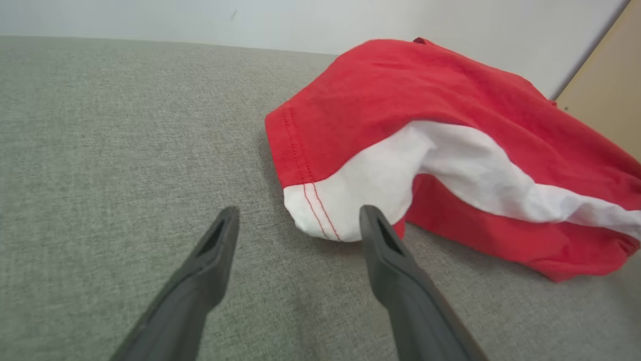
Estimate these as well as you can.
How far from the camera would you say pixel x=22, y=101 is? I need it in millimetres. 153
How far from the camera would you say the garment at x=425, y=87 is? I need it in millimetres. 159
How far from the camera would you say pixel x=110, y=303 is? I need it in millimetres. 97
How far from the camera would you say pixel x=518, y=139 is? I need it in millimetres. 180
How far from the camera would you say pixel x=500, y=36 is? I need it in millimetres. 822
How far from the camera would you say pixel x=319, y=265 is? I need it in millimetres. 138
